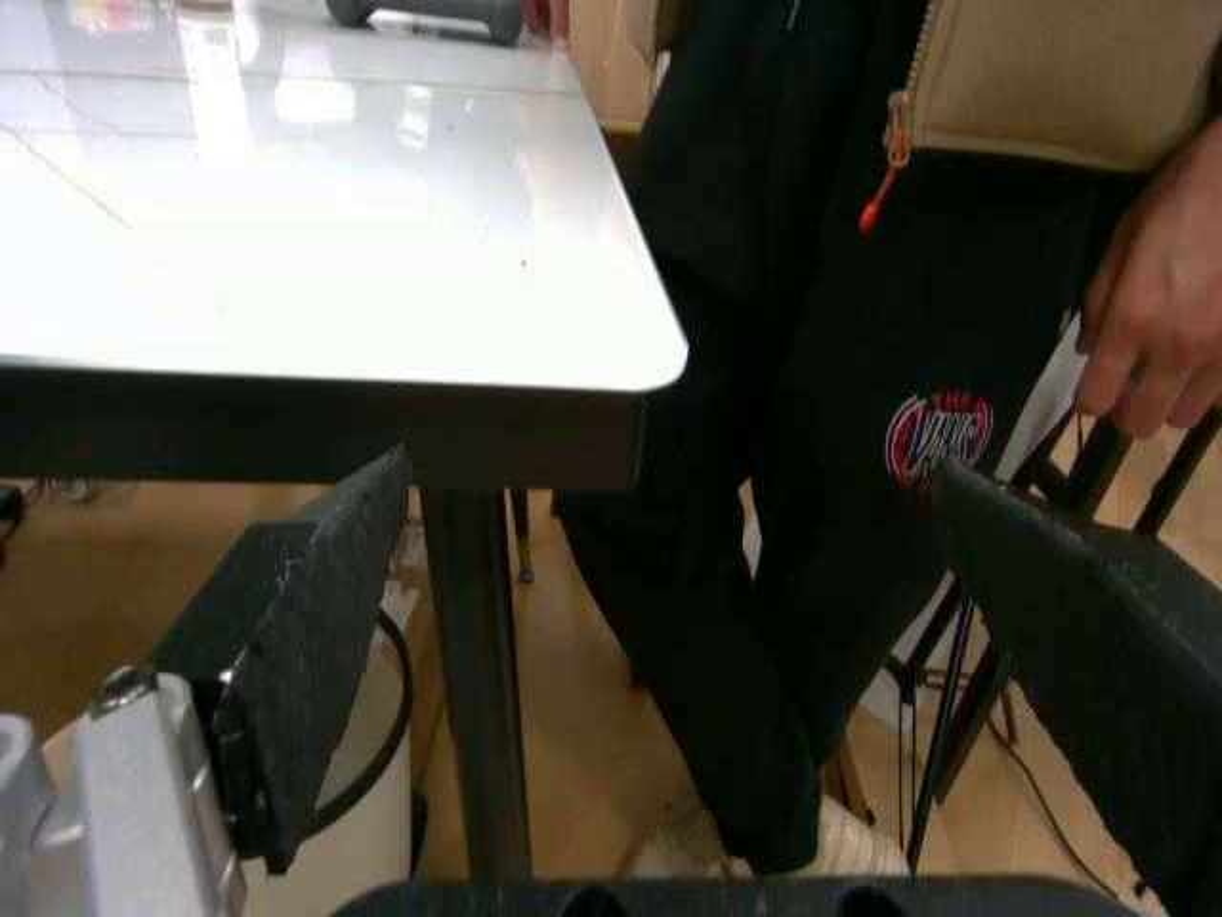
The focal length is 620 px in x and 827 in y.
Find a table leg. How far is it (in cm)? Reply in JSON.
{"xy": [464, 524], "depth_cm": 29.6}
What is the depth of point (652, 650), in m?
0.586
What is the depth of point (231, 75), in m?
0.463
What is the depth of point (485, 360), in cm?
22.3
